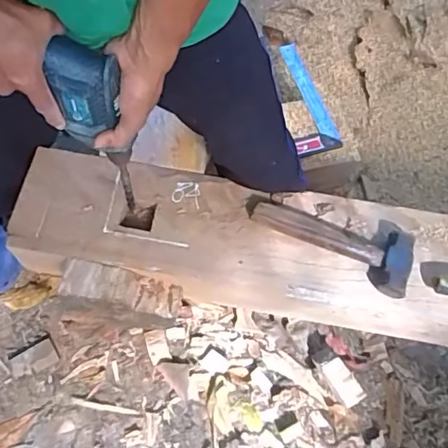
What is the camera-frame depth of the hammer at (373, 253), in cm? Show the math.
Opposite edges: (254, 198), (408, 284)
Physical size parallel to the image plane ≈ 25.8 cm
Apparent size = √((408 − 254)² + (284 − 198)²) = 176 px
Focal length ≈ 530 px
Distance from the camera = focal length × physical size / apparent size = 530 × 25.8 / 176 = 77.7 cm
